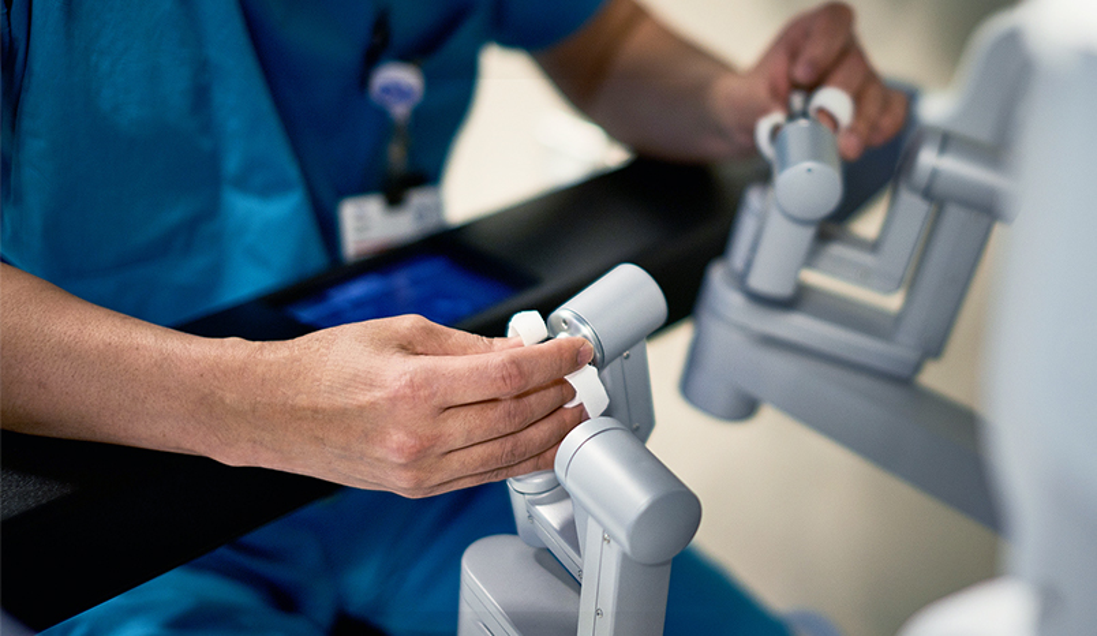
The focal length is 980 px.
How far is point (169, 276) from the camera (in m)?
0.668
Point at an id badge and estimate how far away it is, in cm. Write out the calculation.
Location: (388, 221)
Edge pixels: (340, 235), (441, 205)
Size in pixels = √((441 − 340)² + (235 − 205)²) = 105 px
Physical size ≈ 8.5 cm
Distance from the camera = focal length × physical size / size in pixels = 980 × 8.5 / 105 = 79.3 cm
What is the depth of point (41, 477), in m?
0.462
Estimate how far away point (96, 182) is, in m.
0.601
